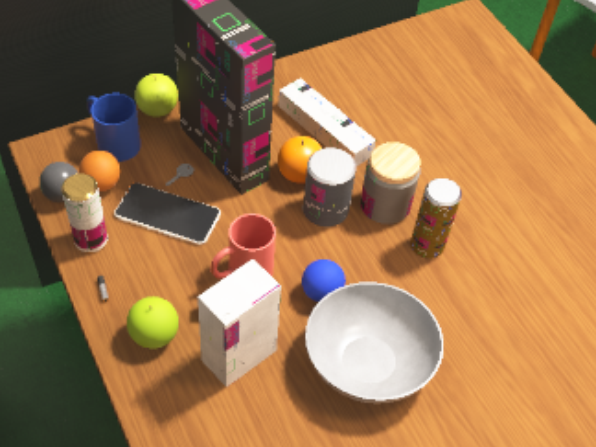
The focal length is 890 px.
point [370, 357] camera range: 1.28 meters
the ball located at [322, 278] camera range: 1.29 meters
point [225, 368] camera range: 1.20 meters
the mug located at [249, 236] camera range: 1.35 meters
